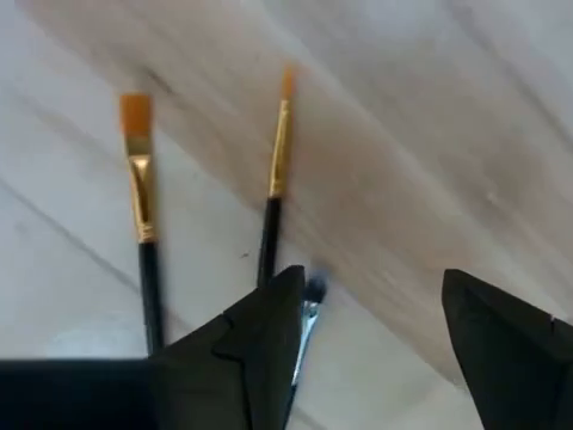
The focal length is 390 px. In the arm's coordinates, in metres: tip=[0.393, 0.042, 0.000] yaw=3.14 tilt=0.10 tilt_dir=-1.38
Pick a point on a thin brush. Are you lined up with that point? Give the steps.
Thin brush: pixel (279, 166)
Going straight down, the gripper lands at: (373, 264)
Offset right in the picture ≈ -0.028 m
Offset up in the picture ≈ 0.031 m
Picture right, in the arm's axes = (cos(yaw), sin(yaw)) = (cos(3.14), sin(3.14)) = (-1.000, 0.002)
Picture up, in the arm's axes = (-sin(yaw), cos(yaw)) = (-0.002, -1.000)
Move = offset right × picture right + offset up × picture up = -0.028 × (-1.000, 0.002) + 0.031 × (-0.002, -1.000) = (0.028, -0.031) m
Target = tip + move = (0.393, 0.042) + (0.028, -0.031) = (0.421, 0.011) m
Distance to move = √(0.028² + (-0.031)²) = 0.042 m
Lined up (within 0.02 m)? 0.042 ≥ 0.02, so no
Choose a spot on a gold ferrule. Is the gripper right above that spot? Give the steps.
Gold ferrule: pixel (284, 111)
Going straight down, the gripper lands at: (373, 264)
Offset right in the picture ≈ -0.026 m
Offset up in the picture ≈ 0.046 m
Picture right, in the arm's axes = (cos(yaw), sin(yaw)) = (cos(3.14), sin(3.14)) = (-1.000, 0.002)
Picture up, in the arm's axes = (-sin(yaw), cos(yaw)) = (-0.002, -1.000)
Move = offset right × picture right + offset up × picture up = -0.026 × (-1.000, 0.002) + 0.046 × (-0.002, -1.000) = (0.026, -0.046) m
Target = tip + move = (0.393, 0.042) + (0.026, -0.046) = (0.419, -0.004) m
Distance to move = √(0.026² + (-0.046)²) = 0.053 m
Lined up (within 0.02 m)? 0.053 ≥ 0.02, so no
